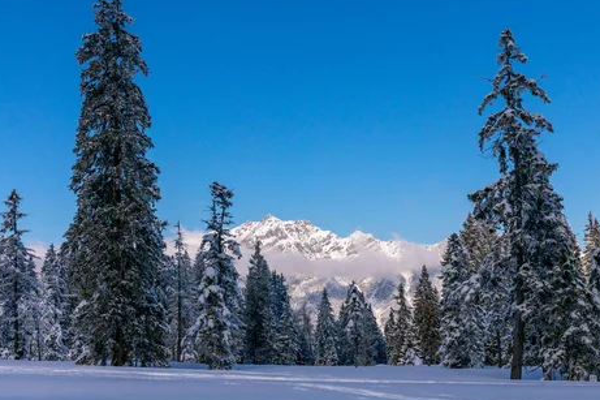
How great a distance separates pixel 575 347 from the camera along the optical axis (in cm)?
2653

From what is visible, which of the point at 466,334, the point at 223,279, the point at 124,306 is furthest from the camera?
the point at 466,334

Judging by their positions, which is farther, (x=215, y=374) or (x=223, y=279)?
(x=223, y=279)

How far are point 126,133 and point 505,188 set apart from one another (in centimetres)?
1739

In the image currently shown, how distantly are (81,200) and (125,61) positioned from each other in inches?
250

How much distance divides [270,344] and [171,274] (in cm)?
1677

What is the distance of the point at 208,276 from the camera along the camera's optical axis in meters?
40.1

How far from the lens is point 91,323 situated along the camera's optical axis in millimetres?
24061

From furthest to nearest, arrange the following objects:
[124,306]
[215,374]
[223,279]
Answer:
[223,279], [124,306], [215,374]

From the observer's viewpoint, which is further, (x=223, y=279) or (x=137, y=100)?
(x=223, y=279)

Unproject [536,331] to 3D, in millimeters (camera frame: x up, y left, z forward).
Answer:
(-6347, -11444, 27499)

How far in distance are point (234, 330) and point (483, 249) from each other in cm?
3332

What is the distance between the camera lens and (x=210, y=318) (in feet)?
129

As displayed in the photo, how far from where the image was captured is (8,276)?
44.5 meters

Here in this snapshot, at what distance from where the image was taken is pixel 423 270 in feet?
234

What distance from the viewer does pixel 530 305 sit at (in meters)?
26.0

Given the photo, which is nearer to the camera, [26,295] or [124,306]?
[124,306]

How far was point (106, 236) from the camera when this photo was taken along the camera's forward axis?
935 inches

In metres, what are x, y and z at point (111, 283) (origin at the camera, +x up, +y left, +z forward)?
(-3.46, 7.84, 23.54)

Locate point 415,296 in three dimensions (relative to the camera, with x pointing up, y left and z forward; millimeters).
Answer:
(-11793, -14191, 69609)

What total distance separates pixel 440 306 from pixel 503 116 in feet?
121

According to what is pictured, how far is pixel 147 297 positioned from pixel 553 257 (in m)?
19.3

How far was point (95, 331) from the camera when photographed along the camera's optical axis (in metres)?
24.1
